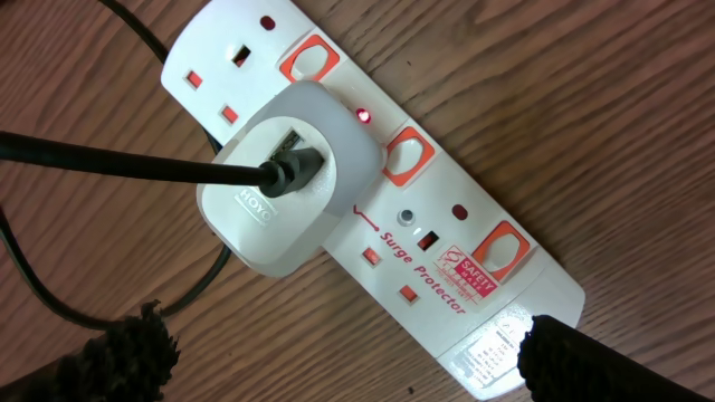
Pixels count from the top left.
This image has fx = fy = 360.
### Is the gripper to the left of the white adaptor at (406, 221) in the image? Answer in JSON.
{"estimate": true}

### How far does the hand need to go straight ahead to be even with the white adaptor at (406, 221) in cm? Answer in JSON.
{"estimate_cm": 5.8}

